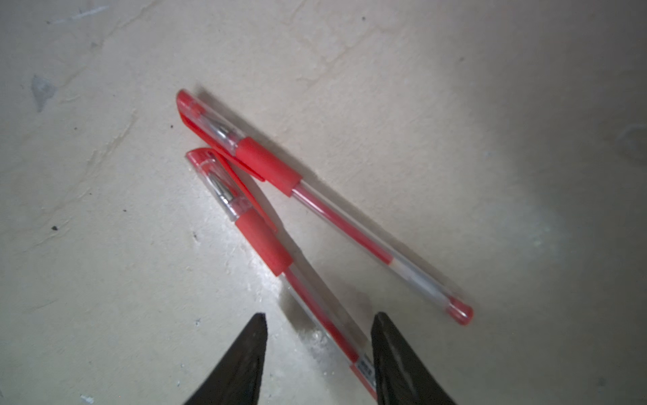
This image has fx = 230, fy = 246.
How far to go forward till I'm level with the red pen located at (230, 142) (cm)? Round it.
about 4 centimetres
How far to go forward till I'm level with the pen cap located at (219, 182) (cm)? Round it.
about 3 centimetres
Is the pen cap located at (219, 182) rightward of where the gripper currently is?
no
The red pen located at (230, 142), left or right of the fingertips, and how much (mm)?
left 40 millimetres
